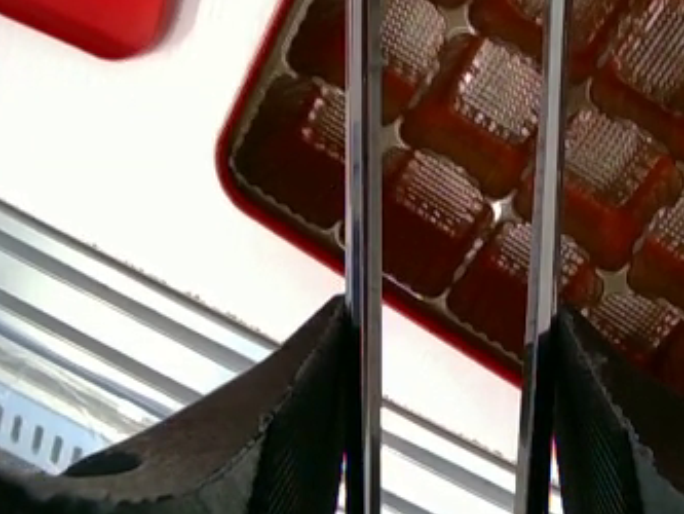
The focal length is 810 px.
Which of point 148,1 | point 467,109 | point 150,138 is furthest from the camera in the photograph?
point 150,138

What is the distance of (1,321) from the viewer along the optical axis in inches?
16.13

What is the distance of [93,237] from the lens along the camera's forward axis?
1.224ft

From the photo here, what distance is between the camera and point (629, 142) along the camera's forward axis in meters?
0.263

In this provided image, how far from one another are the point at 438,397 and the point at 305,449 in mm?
258

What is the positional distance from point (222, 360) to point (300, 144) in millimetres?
123

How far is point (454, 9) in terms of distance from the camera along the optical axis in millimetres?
253

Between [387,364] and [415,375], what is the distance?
0.013 meters

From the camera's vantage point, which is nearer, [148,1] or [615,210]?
[615,210]

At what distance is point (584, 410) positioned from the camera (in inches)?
3.67

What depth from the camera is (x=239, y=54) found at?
317mm

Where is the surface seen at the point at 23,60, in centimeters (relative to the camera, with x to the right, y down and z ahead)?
(-13.0, -8.2, 35.2)

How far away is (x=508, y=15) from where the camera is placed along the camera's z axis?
24.8cm

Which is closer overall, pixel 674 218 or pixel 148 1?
pixel 674 218

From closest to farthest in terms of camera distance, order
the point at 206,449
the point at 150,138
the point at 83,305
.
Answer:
the point at 206,449
the point at 150,138
the point at 83,305

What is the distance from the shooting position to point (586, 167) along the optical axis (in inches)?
10.78

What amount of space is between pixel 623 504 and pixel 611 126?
216 mm

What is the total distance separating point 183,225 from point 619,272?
183mm

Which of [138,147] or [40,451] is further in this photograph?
[40,451]

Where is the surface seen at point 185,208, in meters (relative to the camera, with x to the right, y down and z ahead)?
(-0.064, -0.021, 0.351)

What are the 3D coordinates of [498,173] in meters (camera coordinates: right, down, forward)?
(0.053, -0.028, 0.266)

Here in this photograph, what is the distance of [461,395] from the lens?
0.339 metres

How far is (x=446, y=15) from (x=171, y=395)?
226 millimetres
